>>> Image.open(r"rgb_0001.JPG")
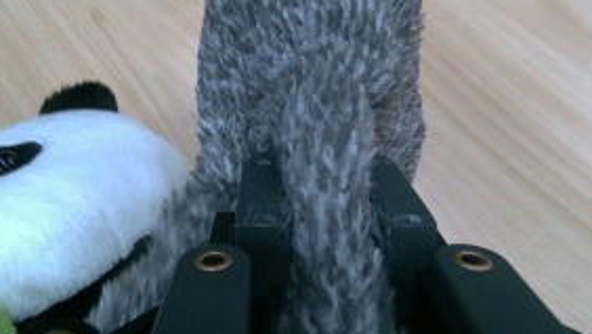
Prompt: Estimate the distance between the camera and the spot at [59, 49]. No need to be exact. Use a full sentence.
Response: The depth of the spot at [59, 49] is 30 cm.

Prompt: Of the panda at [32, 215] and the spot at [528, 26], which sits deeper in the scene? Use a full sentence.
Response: Measured from the camera, the farther of the panda at [32, 215] and the spot at [528, 26] is the spot at [528, 26].

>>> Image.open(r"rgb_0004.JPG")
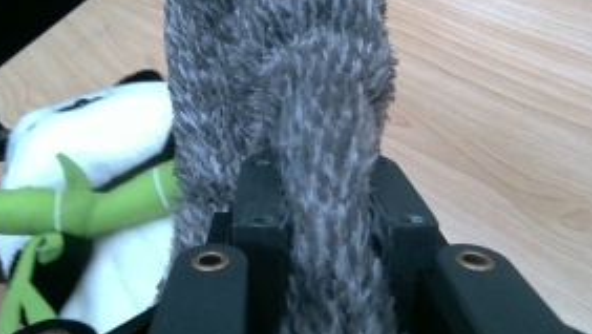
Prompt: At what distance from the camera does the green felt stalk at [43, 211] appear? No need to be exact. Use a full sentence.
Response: The estimated depth of the green felt stalk at [43, 211] from the camera is 16 cm.

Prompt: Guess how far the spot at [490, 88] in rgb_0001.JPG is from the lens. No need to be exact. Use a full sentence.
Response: From where the picture was taken, the spot at [490, 88] in rgb_0001.JPG is about 27 cm away.

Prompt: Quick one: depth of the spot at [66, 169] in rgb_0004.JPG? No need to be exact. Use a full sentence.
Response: Seen from the camera, the spot at [66, 169] in rgb_0004.JPG lies at a depth of 18 cm.

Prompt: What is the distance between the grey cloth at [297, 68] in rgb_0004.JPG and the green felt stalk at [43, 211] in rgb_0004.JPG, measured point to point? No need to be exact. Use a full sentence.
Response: The 3D distance between the grey cloth at [297, 68] in rgb_0004.JPG and the green felt stalk at [43, 211] in rgb_0004.JPG comes to 12 cm.

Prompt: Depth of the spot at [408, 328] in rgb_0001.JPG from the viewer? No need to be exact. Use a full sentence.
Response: From the lens, the spot at [408, 328] in rgb_0001.JPG is about 8 cm away.

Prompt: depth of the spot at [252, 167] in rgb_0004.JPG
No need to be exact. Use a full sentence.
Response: The distance between the lens and the spot at [252, 167] in rgb_0004.JPG is 9 cm.

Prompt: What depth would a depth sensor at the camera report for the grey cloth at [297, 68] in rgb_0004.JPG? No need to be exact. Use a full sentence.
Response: The camera's distance to the grey cloth at [297, 68] in rgb_0004.JPG comes out to 9 cm.

